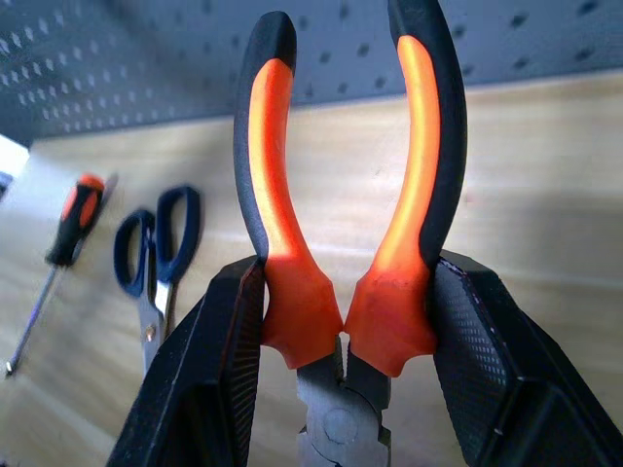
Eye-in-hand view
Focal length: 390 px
### Splitting the image down the middle and listing items per half, on which half's list, left or right, does the orange-and-black handle not appear?
right

### Is the orange-and-black handle's pixel x-coordinate less than half the image width?
yes

